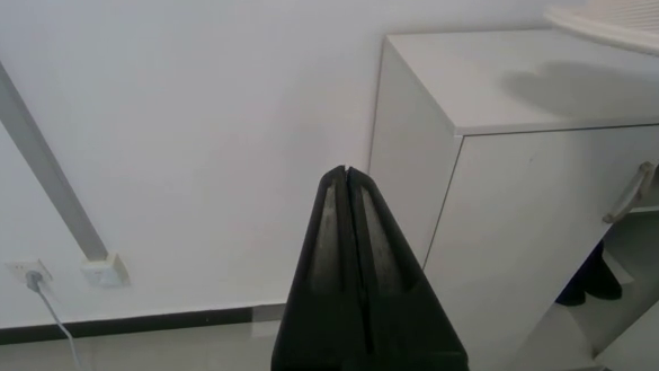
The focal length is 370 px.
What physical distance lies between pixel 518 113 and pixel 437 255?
0.196 meters

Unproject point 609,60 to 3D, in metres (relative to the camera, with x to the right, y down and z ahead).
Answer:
(0.363, -0.162, 0.492)

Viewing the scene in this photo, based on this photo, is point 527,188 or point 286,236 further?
point 286,236

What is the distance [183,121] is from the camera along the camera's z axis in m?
0.639

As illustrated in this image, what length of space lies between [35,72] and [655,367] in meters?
1.302

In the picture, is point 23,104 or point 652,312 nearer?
point 23,104

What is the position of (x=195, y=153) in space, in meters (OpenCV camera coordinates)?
(-0.252, -0.059, 0.684)

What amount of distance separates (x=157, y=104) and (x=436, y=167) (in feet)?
1.532

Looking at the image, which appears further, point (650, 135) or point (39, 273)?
point (39, 273)

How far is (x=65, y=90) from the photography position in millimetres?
575

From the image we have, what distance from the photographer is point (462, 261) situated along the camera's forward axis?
495mm

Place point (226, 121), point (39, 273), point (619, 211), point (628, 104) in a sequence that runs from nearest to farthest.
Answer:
point (628, 104), point (619, 211), point (226, 121), point (39, 273)

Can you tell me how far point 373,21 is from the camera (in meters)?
0.586

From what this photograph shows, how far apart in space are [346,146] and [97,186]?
0.490 metres

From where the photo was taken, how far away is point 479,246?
0.478 metres

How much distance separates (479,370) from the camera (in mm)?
810

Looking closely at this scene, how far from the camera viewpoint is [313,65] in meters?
0.615

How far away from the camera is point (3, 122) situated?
22.37 inches

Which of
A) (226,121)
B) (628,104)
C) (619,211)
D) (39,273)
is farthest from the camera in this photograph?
(39,273)

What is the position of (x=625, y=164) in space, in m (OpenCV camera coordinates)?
(0.334, -0.024, 0.426)

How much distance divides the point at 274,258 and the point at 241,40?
1.748 ft

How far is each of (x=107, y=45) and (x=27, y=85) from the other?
0.494 ft

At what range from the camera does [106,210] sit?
738 mm
